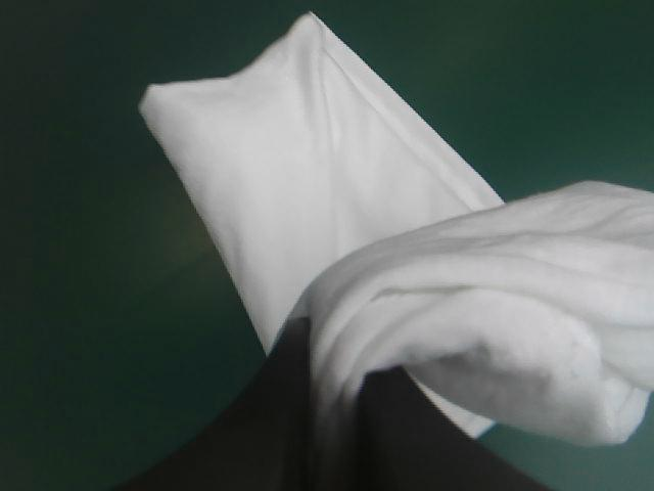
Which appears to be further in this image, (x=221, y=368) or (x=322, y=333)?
(x=221, y=368)

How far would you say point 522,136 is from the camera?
0.304m

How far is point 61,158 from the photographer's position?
1.176ft

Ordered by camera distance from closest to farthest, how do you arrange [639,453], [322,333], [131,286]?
[322,333] < [639,453] < [131,286]

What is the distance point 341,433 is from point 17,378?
0.300 metres

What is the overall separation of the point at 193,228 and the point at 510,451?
0.717 ft

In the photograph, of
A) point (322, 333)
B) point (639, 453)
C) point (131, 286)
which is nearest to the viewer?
point (322, 333)

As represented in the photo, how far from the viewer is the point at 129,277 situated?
326 mm

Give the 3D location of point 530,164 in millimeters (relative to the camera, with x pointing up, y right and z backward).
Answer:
(34, 120, -299)

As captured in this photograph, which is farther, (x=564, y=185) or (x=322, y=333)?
(x=564, y=185)

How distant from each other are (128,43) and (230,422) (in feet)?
1.206

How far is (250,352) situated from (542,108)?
0.735ft

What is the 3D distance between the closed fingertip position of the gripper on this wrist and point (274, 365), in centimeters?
3.0

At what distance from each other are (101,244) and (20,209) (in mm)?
68

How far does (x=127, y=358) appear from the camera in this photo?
0.990 ft

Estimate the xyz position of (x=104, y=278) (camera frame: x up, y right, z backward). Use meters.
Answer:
(-0.037, -0.143, -0.330)

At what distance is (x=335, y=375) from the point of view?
94 millimetres

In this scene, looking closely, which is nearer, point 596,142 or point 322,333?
point 322,333

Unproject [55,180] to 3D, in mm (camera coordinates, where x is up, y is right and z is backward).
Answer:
(29, -188, -354)

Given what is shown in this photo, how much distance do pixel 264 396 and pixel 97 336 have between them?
264 millimetres

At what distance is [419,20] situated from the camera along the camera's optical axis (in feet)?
1.109

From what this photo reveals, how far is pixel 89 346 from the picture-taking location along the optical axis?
31.0 centimetres

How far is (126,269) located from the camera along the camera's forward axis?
328 millimetres

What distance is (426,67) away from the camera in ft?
1.076

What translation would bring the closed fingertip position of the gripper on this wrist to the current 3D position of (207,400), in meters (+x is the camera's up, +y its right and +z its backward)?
(-0.067, -0.067, -0.160)

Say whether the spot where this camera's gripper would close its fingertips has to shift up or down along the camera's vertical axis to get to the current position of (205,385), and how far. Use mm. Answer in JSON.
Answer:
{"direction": "down", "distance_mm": 60}

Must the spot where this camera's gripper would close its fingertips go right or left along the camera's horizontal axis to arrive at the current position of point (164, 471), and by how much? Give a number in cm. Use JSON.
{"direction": "left", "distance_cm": 2.1}
